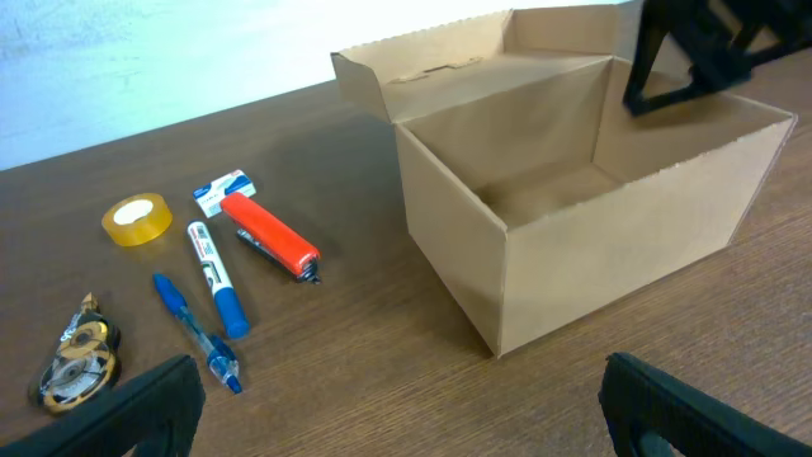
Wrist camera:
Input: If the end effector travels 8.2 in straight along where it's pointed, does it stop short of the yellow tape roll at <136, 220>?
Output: yes
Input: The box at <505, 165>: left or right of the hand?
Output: right
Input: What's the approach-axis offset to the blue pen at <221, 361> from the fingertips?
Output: That'd be 13 cm.
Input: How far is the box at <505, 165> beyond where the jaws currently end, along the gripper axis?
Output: Still 26 cm.
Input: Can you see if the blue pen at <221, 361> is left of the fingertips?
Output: yes
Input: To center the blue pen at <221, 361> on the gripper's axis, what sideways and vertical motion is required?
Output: The in-plane displacement from the gripper axis to the blue pen at <221, 361> amounts to 12 cm to the left and 12 cm down.
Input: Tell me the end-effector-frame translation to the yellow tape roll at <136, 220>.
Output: You'd move 24 cm to the left, 8 cm down and 26 cm forward.
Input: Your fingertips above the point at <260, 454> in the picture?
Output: Yes.
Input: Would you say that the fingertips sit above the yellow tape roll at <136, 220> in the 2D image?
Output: No.
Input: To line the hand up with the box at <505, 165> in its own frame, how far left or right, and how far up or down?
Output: In the gripper's own frame, pointing the fingers straight at the box at <505, 165> calls for a shift of 8 cm to the right and 3 cm down.
